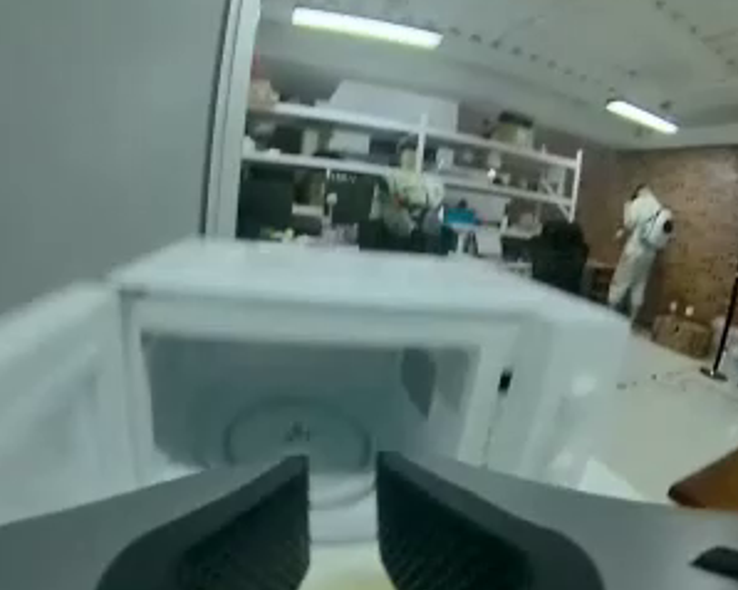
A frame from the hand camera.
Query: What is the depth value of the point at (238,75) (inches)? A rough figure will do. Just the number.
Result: 21
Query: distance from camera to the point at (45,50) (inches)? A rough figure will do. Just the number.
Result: 16
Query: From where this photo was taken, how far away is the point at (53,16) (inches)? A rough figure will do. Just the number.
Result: 15
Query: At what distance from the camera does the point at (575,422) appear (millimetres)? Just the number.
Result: 321
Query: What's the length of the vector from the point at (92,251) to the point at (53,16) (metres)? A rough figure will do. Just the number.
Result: 0.41
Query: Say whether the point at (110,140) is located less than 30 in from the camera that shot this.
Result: yes
